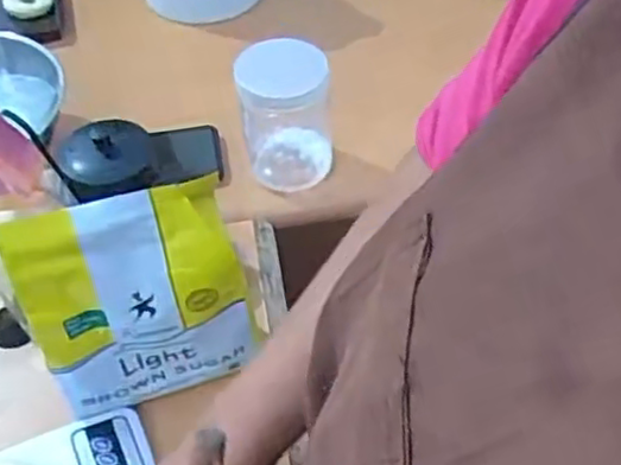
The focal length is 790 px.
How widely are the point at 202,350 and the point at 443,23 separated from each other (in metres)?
0.597

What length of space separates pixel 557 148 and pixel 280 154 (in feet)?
2.157

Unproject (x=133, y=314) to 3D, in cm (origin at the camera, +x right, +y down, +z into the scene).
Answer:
(-13.2, 6.2, 60.6)

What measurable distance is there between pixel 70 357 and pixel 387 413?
420mm

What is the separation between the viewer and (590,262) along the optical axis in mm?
209

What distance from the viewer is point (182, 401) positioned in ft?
2.257

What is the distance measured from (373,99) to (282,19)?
0.516ft

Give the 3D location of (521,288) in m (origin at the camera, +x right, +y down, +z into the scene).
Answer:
(0.061, 0.016, 0.222)

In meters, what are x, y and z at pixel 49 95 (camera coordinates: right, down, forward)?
(-0.276, -0.146, 0.871)

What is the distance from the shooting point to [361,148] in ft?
3.288

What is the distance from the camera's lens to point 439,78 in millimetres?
1032

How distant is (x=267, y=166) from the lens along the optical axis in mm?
851

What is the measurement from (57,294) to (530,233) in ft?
1.410

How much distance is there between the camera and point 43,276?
565mm

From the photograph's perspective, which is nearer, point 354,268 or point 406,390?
point 406,390

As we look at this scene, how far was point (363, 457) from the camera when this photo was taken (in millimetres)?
254

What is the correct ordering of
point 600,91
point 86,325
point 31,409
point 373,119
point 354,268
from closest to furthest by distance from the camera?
point 600,91 → point 354,268 → point 86,325 → point 31,409 → point 373,119

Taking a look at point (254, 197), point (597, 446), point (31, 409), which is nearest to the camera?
point (597, 446)

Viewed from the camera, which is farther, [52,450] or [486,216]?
[52,450]

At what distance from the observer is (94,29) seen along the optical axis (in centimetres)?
101.5

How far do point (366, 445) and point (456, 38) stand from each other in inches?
34.12

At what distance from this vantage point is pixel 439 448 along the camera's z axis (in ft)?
0.740

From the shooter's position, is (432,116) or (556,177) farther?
(432,116)
